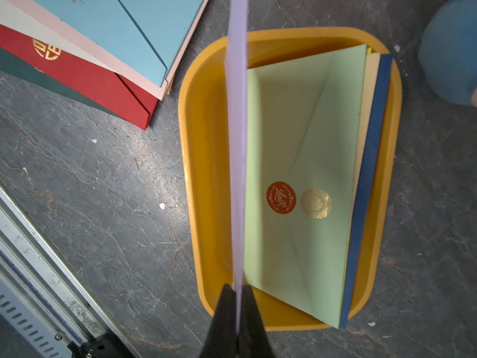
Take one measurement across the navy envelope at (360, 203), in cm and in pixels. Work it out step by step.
Actual size ≈ 21.3 cm
Endpoints: (340, 327), (386, 55)
Apparent size = √((386 - 340)² + (327 - 55)²) = 276 px
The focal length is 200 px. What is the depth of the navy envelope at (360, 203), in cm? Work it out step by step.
Distance = focal length × actual size / apparent size = 200 × 21.3 / 276 = 15.4 cm
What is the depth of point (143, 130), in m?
0.217
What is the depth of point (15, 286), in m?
0.267
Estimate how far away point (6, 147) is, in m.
0.222
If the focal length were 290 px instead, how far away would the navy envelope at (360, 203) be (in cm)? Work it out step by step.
Distance = focal length × actual size / apparent size = 290 × 21.3 / 276 = 22.4 cm
